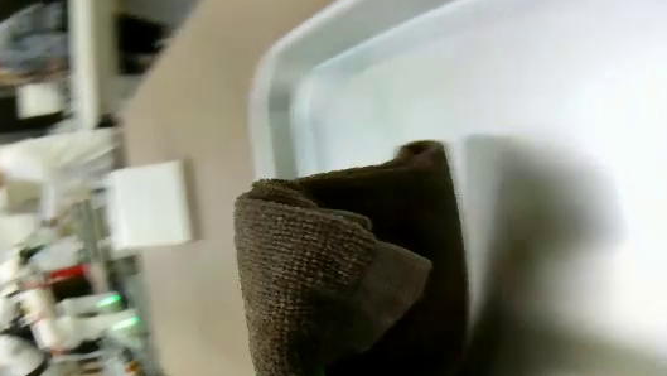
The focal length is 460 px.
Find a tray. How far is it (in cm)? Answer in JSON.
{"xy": [575, 63], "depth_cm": 13.4}
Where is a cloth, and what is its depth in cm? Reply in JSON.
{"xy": [348, 279], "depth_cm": 12.0}
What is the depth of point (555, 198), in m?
0.156
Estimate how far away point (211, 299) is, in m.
0.584
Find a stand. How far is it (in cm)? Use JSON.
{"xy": [149, 205], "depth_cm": 59.1}
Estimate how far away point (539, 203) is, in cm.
16.4
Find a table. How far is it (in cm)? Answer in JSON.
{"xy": [198, 114], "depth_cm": 50.7}
